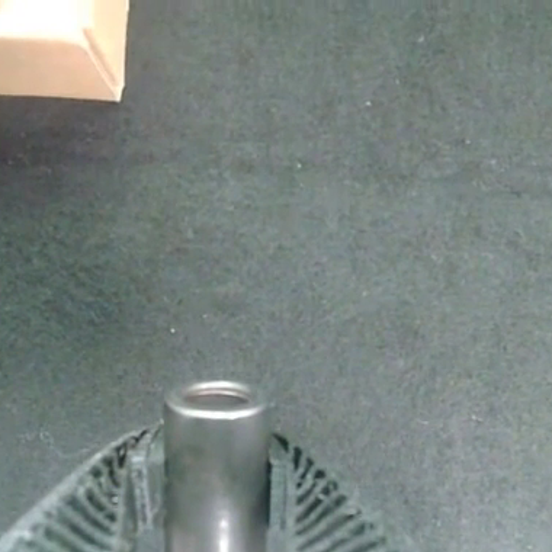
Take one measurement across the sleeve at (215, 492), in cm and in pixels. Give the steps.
Physical span ≈ 1.9 cm
Edge pixels: (164, 492), (269, 492)
Span in pixels = 269 − 164 = 105 px
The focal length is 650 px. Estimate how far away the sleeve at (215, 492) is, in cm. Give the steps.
Distance from the camera = focal length × physical span ÷ span in pixels = 650 × 1.9 ÷ 105 = 11.8 cm
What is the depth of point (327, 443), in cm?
19.8
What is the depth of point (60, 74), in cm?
18.4
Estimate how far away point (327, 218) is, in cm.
19.9
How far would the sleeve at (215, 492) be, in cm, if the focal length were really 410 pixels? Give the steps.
Distance from the camera = focal length × physical span ÷ span in pixels = 410 × 1.9 ÷ 105 = 7.4 cm
